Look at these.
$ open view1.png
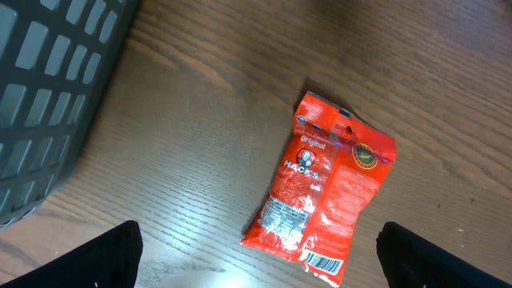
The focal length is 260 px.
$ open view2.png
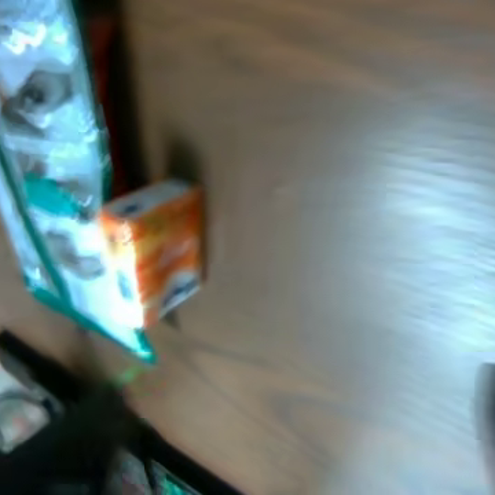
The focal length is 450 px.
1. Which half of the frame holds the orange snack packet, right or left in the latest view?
left
